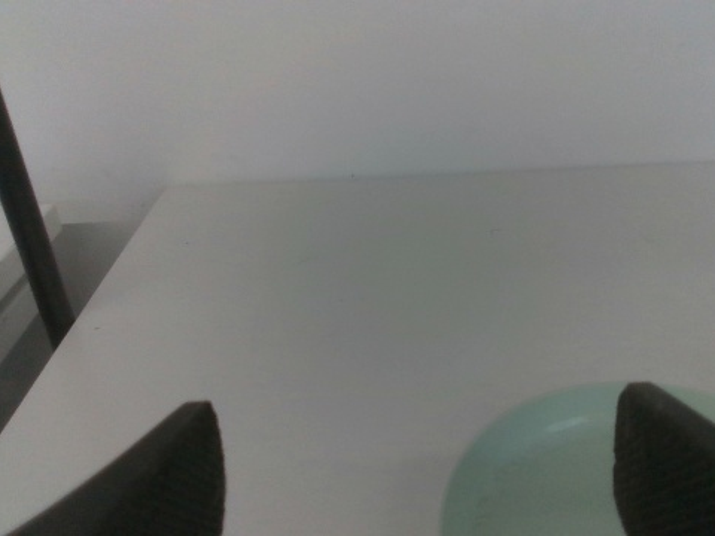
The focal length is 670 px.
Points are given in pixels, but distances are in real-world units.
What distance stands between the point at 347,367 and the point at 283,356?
40 mm

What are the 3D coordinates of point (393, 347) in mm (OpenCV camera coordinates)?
(22, 48, 401)

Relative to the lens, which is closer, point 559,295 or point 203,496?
point 203,496

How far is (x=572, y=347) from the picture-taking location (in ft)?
1.269

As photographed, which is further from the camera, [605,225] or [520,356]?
[605,225]

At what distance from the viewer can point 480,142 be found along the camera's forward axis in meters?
0.606

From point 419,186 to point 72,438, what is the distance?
36.4cm

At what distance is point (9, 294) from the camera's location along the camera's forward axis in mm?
542

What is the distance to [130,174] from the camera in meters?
0.638

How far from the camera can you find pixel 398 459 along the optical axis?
0.322 metres

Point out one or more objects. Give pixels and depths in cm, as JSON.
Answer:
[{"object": "green dish", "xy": [544, 474], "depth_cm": 30.7}, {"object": "dark vertical post", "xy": [9, 164], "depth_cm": 38.9}]

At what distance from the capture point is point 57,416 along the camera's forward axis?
1.222ft

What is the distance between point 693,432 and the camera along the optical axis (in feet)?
0.302

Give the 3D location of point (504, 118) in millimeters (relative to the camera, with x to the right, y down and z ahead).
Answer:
(130, -133, 593)

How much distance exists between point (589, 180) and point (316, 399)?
1.189 ft

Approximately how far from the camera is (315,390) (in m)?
0.372

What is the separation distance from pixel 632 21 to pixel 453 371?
35.7 centimetres
